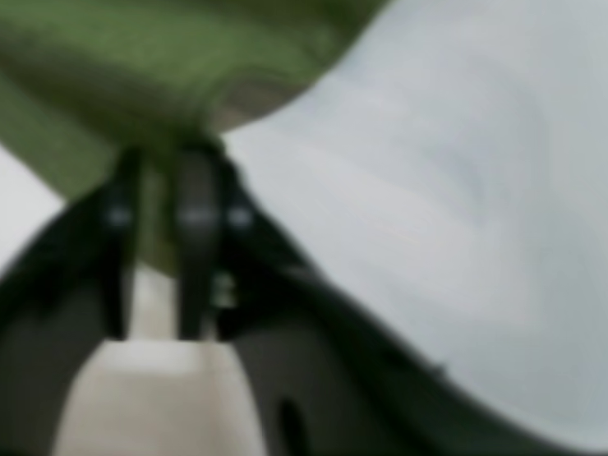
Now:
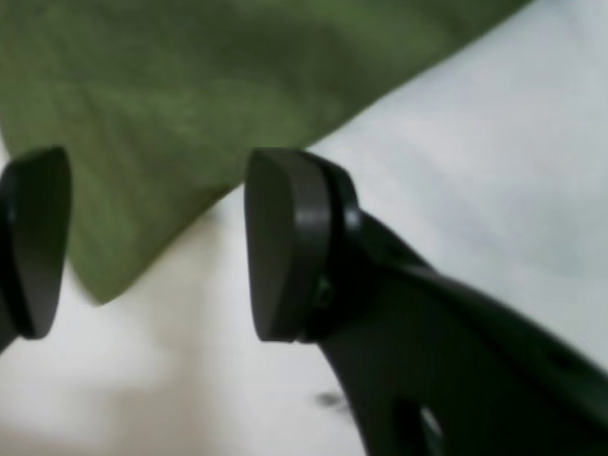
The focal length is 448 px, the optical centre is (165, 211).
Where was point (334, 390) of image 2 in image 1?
hidden
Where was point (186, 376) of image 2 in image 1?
[215, 392]
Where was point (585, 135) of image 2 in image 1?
out of view
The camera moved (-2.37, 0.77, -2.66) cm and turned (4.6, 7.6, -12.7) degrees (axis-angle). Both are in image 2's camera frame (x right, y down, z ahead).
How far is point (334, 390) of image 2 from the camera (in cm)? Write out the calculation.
In image 1: hidden, so can't triangulate
Depth ≈ 13.5 cm
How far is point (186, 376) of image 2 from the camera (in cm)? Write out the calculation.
In image 1: (215, 392)
Lens distortion: small
Without the rotation = (215, 392) rotated by (-4.6, -7.6, 12.7) degrees = (110, 435)
Disparity in x = 110 − 186 = -76 px
Pixels from centre = 110 − 165 = -55 px
Depth = (focal length × move right − pixels from centre × move ahead) / disparity = (448 × (-2.37) − (-55) × (-2.66)) / (-76) = (-1061.76 − 146.3) / (-76) = -1208.06 / (-76) = 15.9 cm
